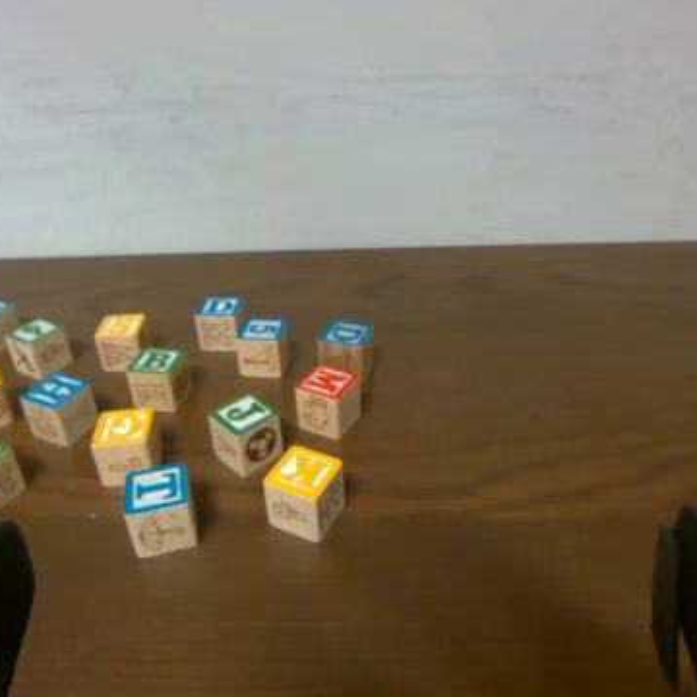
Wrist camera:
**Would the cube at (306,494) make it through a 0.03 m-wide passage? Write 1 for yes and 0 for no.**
0

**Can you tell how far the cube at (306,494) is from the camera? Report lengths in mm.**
296

